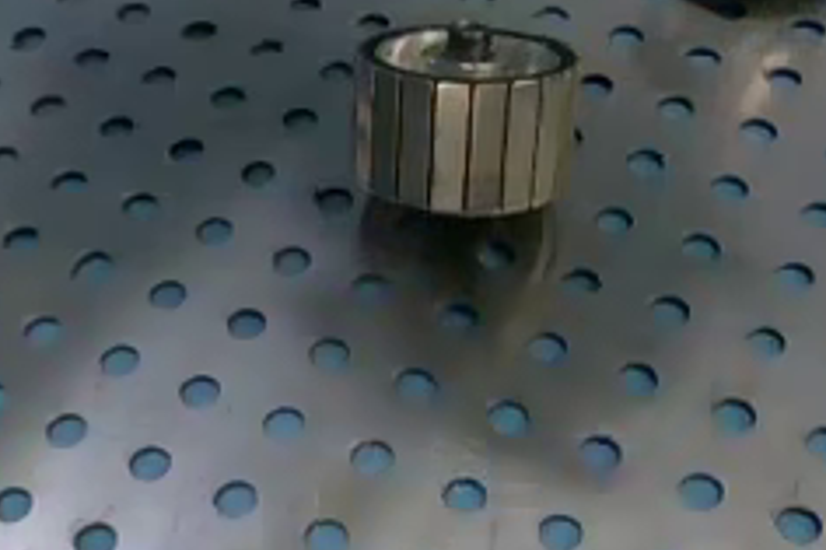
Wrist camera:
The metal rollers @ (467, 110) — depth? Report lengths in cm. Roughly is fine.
I'd estimate 21 centimetres.
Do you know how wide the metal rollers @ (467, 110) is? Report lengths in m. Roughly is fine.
Maybe 0.03 metres.
